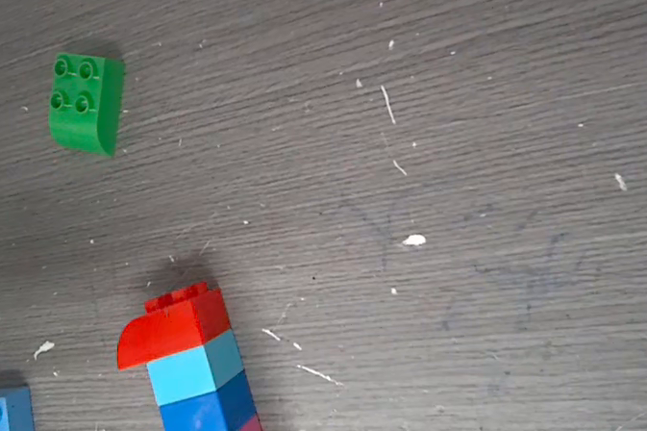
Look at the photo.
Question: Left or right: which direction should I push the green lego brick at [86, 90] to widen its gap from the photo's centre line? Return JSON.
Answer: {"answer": "left"}

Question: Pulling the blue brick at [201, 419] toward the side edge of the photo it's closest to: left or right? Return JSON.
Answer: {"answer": "left"}

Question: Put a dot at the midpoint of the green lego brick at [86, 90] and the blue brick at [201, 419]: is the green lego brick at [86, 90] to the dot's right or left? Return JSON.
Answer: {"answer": "left"}

